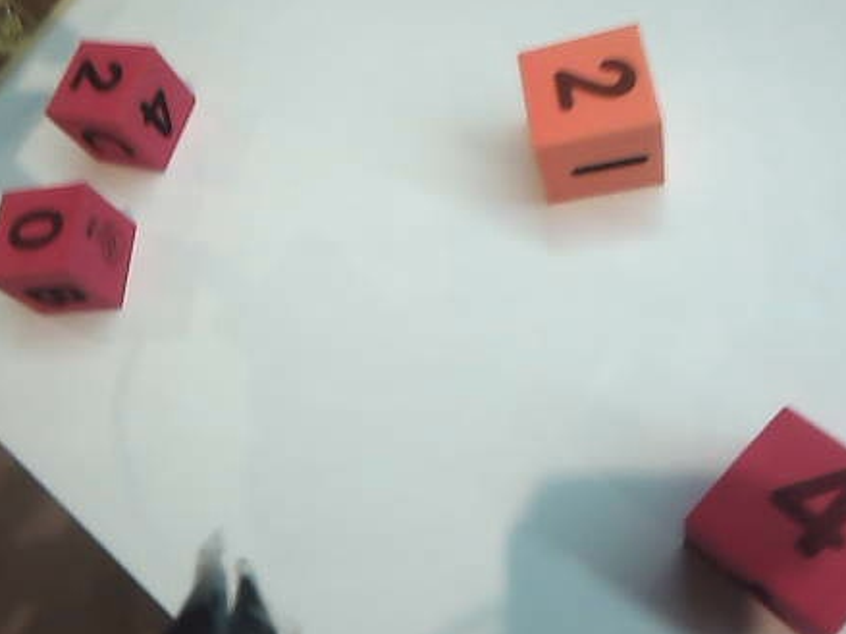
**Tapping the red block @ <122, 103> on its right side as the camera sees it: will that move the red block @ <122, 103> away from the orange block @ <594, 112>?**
yes

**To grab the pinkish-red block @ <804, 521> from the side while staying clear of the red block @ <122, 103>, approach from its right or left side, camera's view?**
right

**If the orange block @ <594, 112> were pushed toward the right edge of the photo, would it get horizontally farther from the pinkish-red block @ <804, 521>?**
no

